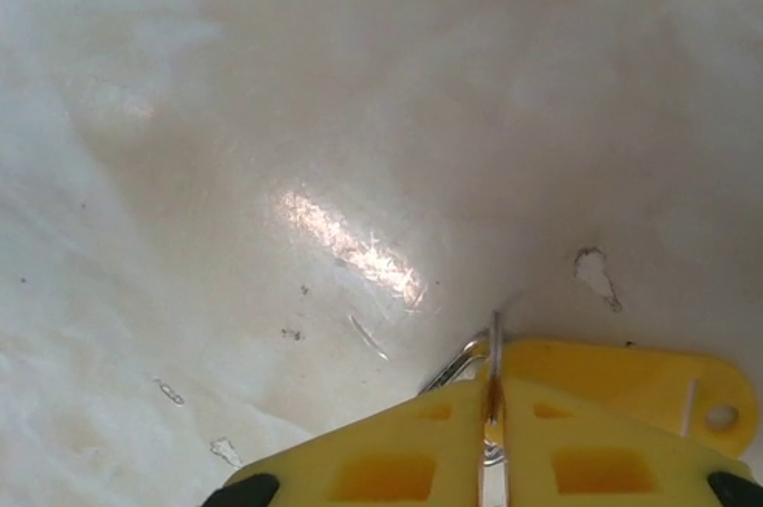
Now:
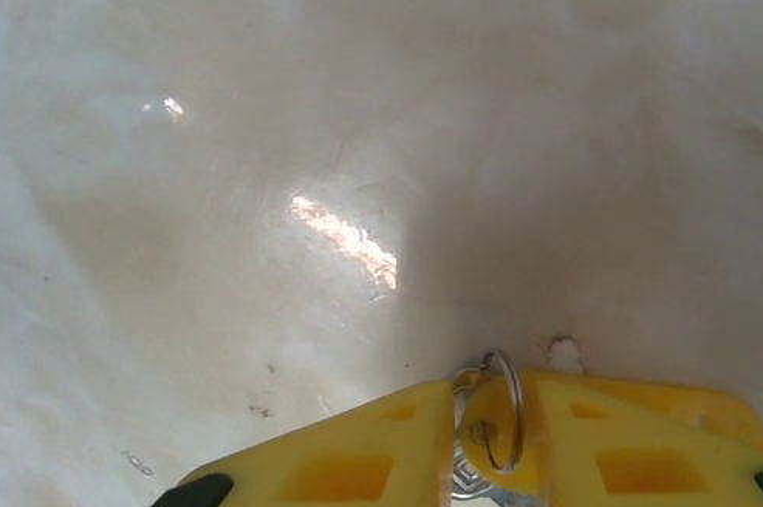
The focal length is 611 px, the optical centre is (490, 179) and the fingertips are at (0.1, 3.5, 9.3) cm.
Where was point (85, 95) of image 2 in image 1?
[129, 21]
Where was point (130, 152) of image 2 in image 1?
[171, 77]
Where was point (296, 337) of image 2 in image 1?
[328, 258]
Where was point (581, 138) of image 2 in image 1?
[606, 52]
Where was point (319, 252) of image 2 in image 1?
[353, 174]
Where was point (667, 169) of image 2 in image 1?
[687, 81]
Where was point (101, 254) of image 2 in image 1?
[138, 180]
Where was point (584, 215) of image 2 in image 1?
[608, 129]
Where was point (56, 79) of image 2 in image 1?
[101, 5]
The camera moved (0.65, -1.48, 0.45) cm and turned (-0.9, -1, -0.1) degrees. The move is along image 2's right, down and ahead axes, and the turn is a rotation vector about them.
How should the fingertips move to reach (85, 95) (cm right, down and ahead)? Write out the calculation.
Same point in image 1: (129, 21)
Lens distortion: small
Corrected for the turn = (129, 21) rotated by (0.9, 1, 0.1) degrees = (142, 12)
Disparity in y = 12 − 95 = -83 px
Pixels from centre = 12 − 179 = -167 px
Depth = (focal length × move down − pixels from centre × move ahead) / disparity = (611 × (-1.48) − (-167) × 0.45) / (-83) = (-904.28 − (-75.15)) / (-83) = -829.13 / (-83) = 10.0 cm
Right of the camera = (x − centre x) × depth / focal length = (85 − 490) × 10.0 / 611 = -6.6 cm
Down from the camera = (y − centre y) × depth / focal length = (95 − 179) × 10.0 / 611 = -1.4 cm
From the fingertips = (right, down, depth) − fingertips = (-6.6, -1.4, 10.0) − (0.1, 3.5, 9.3) = (-6.7, -4.9, 0.7) cm
Between the fingers? no
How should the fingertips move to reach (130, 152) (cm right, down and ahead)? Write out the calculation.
Same point in image 1: (171, 77)
Lens distortion: small
Corrected for the turn = (171, 77) rotated by (0.9, 1, 0.1) degrees = (184, 68)
Disparity in y = 68 − 152 = -84 px
Pixels from centre = 68 − 179 = -111 px
Depth = (focal length × move down − pixels from centre × move ahead) / disparity = (611 × (-1.48) − (-111) × 0.45) / (-84) = (-904.28 − (-49.95)) / (-84) = -854.33 / (-84) = 10.2 cm
Right of the camera = (x − centre x) × depth / focal length = (130 − 490) × 10.2 / 611 = -6.0 cm
Down from the camera = (y − centre y) × depth / focal length = (152 − 179) × 10.2 / 611 = -0.5 cm
From the fingertips = (right, down, depth) − fingertips = (-6.0, -0.5, 10.2) − (0.1, 3.5, 9.3) = (-6.1, -4.0, 0.9) cm
Between the fingers? no
